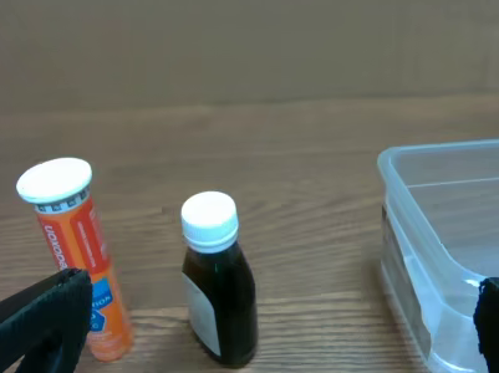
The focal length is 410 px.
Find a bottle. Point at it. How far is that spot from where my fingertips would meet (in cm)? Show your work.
Where the fingertips would meet: pixel (278, 293), depth ~ 9.5 cm
Bottle: pixel (219, 279), depth ~ 22.0 cm
Ahead = object depth - fingertip depth = 22.0 - 9.5 = 12.5 cm
Right of the fingertips ~ -3.4 cm
Down from the fingertips ~ 3.6 cm
Total distance = sqrt(ahead**2 + right**2 + down**2) = sqrt(12.5**2 + (-3.4)**2 + 3.6**2) = 13.4 cm
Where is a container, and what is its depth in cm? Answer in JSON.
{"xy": [52, 187], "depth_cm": 19.4}
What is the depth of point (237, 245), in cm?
22.6
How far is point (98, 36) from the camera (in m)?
0.551
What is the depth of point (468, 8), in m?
0.581
